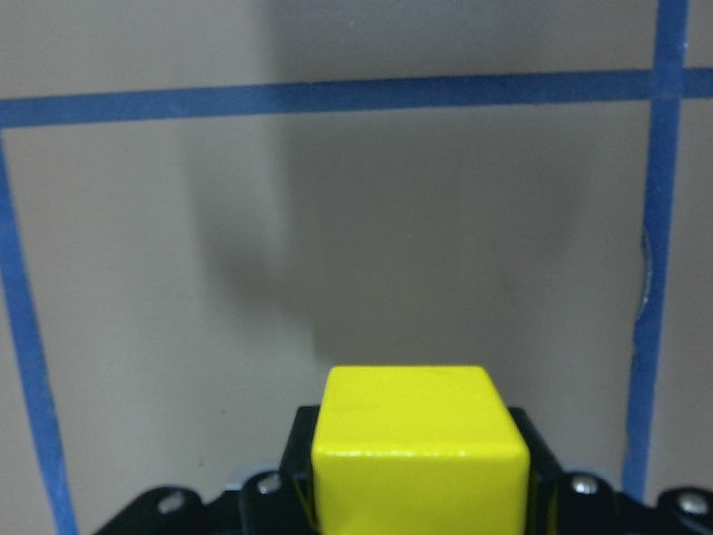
Query: the camera and point 534,408 more than 13cm apart?
Result: Yes.
Query: Check whether the distance from the camera to point 625,50 exceeds 14cm.
Result: Yes.
Query: Guess how far point 558,373 is from the lens. Give it in cm.
Result: 19.6
Query: Judge whether point 224,502 lies more than 8cm away from the camera.
Result: Yes.
Query: From this vantage point, how far off is point 488,412? Give it in cm.
Result: 13.0
Query: Compute the norm of the vector from point 349,152 to point 224,502. Give it in cm.
Result: 11.6
